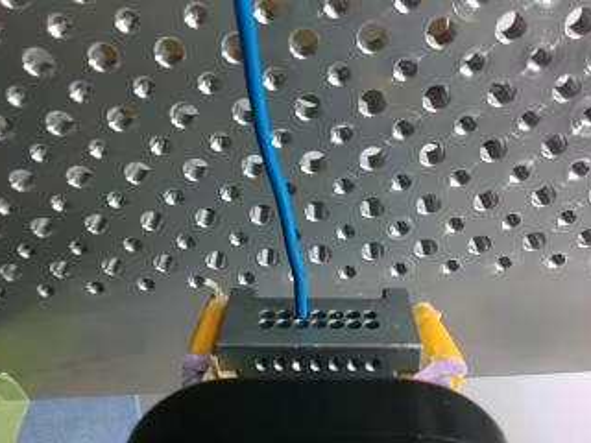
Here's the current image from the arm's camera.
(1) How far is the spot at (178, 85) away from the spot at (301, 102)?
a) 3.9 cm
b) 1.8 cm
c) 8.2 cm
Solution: a
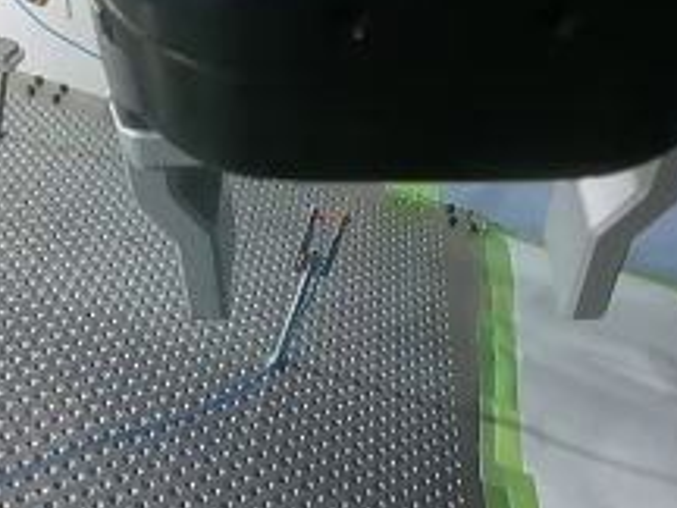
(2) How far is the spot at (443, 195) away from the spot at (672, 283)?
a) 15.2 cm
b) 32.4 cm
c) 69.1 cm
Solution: b
